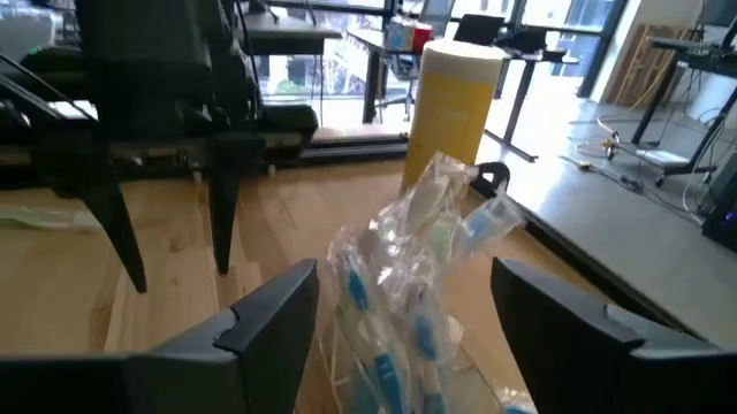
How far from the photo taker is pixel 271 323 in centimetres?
6.8

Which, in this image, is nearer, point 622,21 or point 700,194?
point 700,194

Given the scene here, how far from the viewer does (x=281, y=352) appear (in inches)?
2.94

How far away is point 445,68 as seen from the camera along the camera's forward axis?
0.472m

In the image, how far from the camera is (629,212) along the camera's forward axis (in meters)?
2.340

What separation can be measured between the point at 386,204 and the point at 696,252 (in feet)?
7.486

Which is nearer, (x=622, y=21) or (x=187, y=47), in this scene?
(x=187, y=47)

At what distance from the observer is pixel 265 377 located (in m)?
0.067

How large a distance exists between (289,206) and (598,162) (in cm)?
311.0

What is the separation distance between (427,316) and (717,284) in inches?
92.64

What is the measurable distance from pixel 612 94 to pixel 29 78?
5.296m

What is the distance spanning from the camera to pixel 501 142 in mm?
3196

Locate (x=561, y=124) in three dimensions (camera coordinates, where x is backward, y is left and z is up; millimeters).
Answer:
(-3742, -1864, 823)

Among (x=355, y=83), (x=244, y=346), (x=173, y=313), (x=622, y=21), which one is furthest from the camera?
(x=622, y=21)

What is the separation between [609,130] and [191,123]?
4.187 m

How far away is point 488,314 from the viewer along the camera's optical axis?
14.88 inches

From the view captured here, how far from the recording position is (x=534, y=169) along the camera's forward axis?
9.061 feet

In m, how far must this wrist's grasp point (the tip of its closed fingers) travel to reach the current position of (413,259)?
0.044

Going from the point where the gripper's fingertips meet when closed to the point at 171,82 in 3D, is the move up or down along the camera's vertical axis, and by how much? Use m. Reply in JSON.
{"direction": "up", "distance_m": 0.084}

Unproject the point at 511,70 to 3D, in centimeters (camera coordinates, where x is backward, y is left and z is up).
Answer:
(-347.4, -126.6, 127.0)

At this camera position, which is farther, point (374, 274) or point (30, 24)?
point (30, 24)

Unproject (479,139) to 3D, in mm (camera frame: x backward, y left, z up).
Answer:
(-529, -146, 95)

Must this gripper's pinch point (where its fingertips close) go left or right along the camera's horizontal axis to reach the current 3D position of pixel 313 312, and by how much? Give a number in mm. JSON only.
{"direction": "left", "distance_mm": 27}

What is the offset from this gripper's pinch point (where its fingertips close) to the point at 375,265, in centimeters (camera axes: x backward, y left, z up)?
(-4.9, 1.1, -0.6)

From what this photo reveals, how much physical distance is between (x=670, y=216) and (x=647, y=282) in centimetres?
90.3

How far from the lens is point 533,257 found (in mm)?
470

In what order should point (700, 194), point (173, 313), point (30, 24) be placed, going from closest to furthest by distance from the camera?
point (173, 313) → point (30, 24) → point (700, 194)
